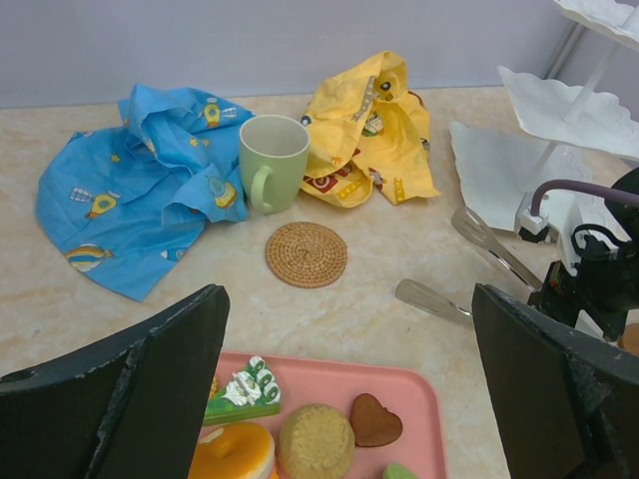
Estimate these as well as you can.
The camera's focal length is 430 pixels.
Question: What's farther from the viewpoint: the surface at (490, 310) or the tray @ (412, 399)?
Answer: tray @ (412, 399)

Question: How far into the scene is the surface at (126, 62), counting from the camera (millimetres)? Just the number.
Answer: 651

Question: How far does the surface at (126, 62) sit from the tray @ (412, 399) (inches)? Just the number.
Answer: 24

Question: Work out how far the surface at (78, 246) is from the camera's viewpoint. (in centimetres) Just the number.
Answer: 48

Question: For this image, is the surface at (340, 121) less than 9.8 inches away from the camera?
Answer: nope

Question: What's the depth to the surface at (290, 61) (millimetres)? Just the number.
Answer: 734

